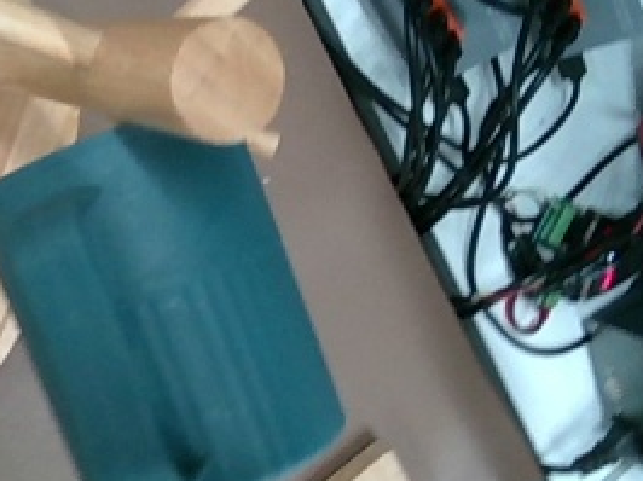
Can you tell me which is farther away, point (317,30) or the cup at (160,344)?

Point (317,30)

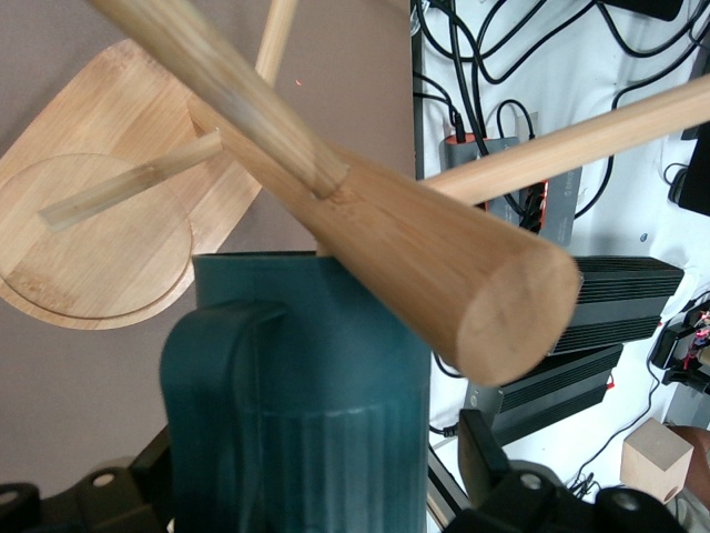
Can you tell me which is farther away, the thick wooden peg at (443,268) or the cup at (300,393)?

The cup

